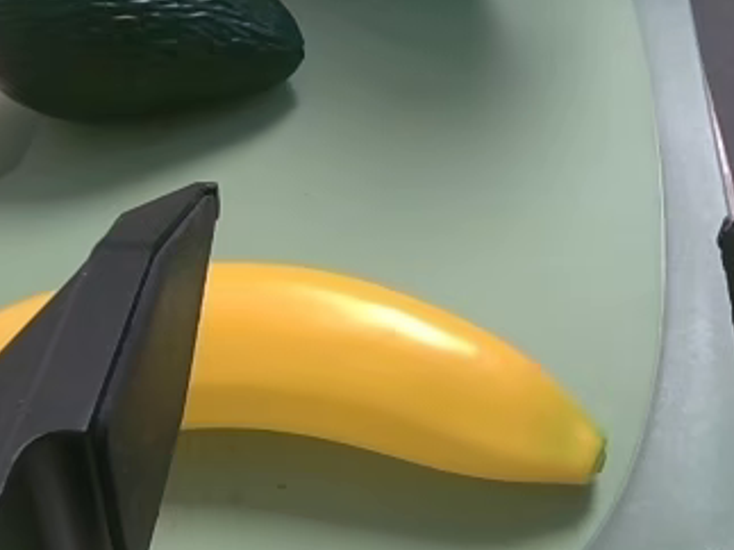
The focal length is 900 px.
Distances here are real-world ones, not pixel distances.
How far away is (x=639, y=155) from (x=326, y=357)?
0.359ft

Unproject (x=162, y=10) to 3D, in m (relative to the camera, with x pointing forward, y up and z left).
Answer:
(0.222, 0.067, 0.052)

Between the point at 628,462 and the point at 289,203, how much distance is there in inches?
4.20

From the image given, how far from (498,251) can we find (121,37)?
0.353ft

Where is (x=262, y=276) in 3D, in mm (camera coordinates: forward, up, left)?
(178, 0, 20)

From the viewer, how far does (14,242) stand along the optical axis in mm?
239

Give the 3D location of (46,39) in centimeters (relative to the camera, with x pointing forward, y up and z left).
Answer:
(22.0, 5.8, 7.9)

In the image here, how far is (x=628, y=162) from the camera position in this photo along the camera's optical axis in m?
0.229

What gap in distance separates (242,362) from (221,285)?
16 millimetres

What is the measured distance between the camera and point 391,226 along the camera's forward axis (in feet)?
0.748

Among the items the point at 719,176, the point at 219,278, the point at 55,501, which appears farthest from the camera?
the point at 719,176

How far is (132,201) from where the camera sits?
242mm

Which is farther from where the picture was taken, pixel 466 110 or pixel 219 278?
pixel 466 110

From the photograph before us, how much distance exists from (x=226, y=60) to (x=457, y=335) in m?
0.106

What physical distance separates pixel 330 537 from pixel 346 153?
10.6 cm

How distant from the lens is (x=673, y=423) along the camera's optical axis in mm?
188

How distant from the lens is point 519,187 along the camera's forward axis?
230 millimetres

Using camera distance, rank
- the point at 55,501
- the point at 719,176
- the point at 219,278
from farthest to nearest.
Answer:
the point at 719,176 > the point at 219,278 > the point at 55,501

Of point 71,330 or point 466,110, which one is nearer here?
point 71,330

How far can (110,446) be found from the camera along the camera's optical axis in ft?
0.273

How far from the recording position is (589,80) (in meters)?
0.249

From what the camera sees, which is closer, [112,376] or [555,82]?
[112,376]

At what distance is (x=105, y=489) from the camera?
0.278 ft
